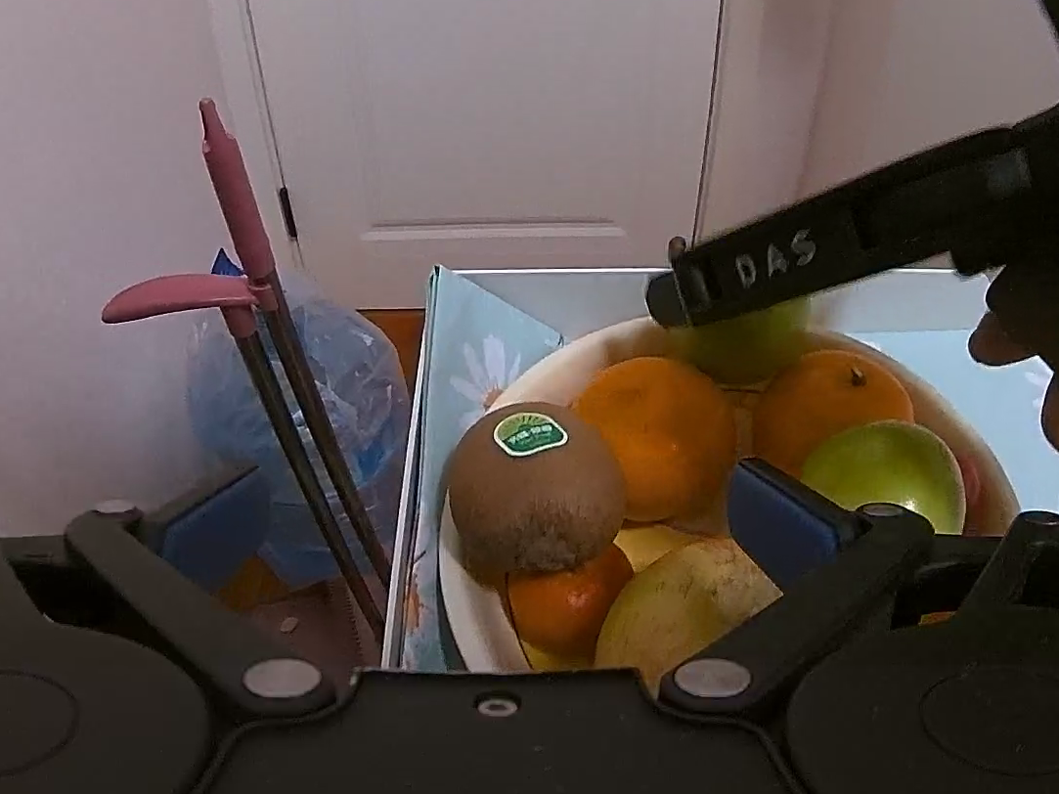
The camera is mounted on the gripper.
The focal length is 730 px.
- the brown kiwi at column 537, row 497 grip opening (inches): 1.9
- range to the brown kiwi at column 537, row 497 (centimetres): 18.7
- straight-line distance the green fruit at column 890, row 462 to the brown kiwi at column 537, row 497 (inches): 3.9
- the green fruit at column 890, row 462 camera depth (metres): 0.179
